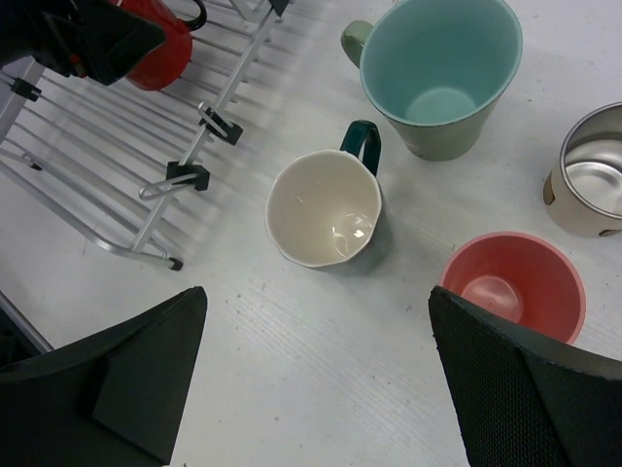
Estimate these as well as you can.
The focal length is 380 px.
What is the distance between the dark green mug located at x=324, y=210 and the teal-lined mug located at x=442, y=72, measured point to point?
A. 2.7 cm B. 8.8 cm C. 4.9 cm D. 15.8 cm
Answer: D. 15.8 cm
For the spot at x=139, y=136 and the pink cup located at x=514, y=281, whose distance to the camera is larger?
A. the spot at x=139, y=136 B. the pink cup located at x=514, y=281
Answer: A. the spot at x=139, y=136
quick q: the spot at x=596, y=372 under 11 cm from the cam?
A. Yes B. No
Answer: A. Yes
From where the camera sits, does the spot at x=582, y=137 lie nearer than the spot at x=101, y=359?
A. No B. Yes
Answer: A. No
